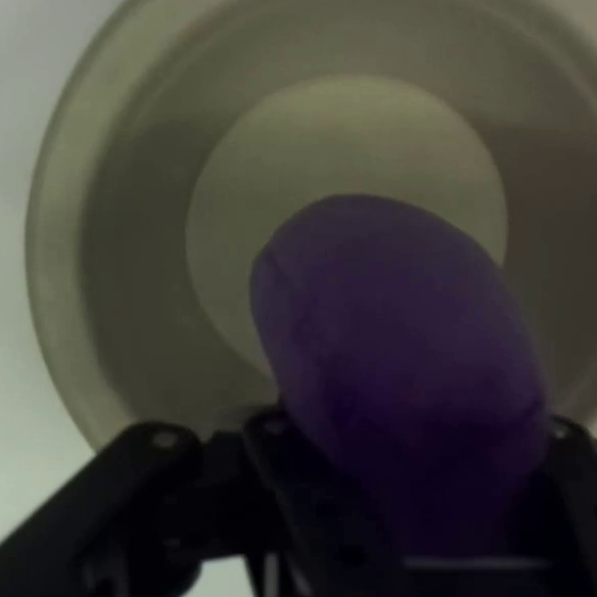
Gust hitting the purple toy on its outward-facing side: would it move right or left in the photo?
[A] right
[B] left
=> B
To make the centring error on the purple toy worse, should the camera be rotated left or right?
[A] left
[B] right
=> A
